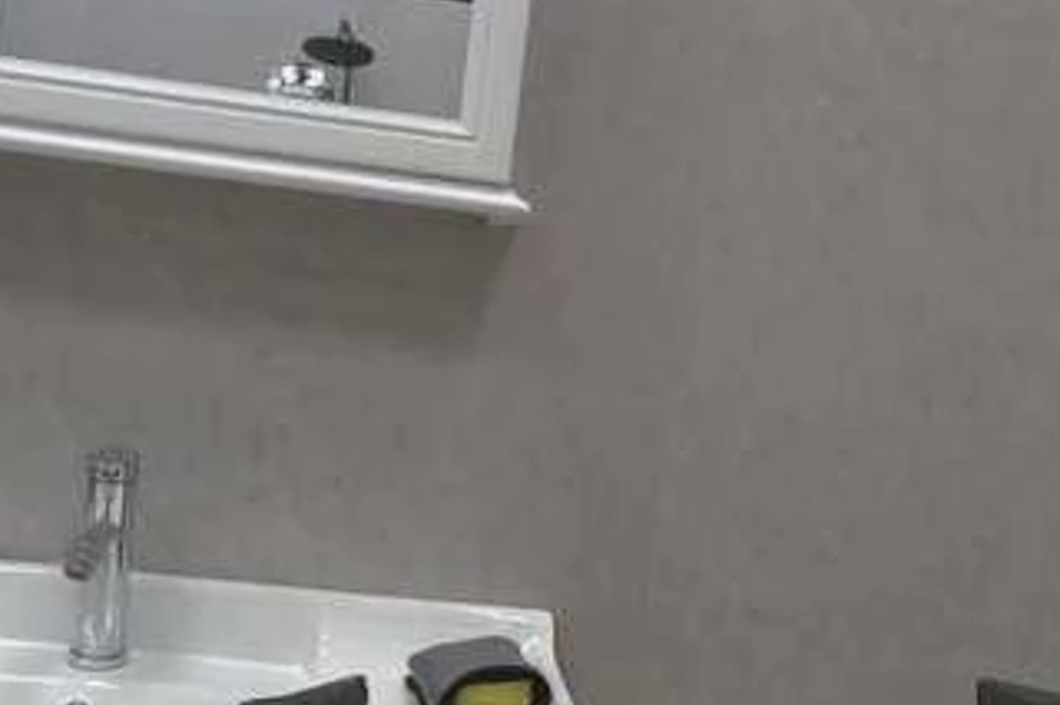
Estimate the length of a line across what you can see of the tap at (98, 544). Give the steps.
Real size: about 19.6 cm
Edges: (92, 670), (104, 452)
Size in the image = sqrt((104 - 92)^2 + (670 - 452)^2) = 218 px
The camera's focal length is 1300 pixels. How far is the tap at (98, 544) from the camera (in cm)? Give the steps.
Distance = focal length * real size / size in the image = 1300 * 19.6 / 218 = 116.9 cm
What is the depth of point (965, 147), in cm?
128.8
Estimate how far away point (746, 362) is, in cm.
127.7
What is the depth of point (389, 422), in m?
1.233
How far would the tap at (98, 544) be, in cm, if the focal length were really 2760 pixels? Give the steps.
Distance = focal length * real size / size in the image = 2760 * 19.6 / 218 = 248.1 cm
